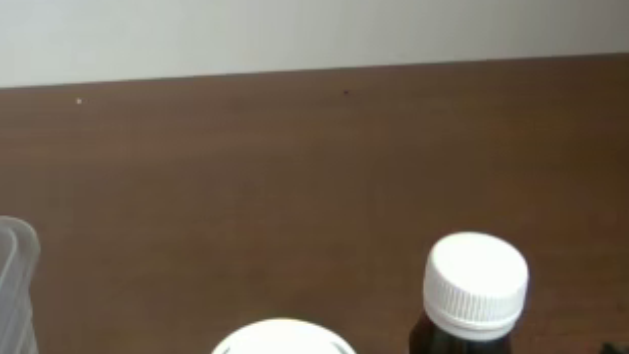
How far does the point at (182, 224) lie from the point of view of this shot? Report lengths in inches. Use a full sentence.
In camera coordinates, the point at (182, 224) has a depth of 16 in.
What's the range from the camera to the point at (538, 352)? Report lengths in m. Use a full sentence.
In this image, the depth of the point at (538, 352) is roughly 0.33 m.
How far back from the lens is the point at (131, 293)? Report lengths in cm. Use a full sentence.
The point at (131, 293) is at a depth of 36 cm.
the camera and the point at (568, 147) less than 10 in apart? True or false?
false
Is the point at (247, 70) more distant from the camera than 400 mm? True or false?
true
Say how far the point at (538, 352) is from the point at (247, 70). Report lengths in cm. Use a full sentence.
The distance of the point at (538, 352) from the point at (247, 70) is about 38 cm.
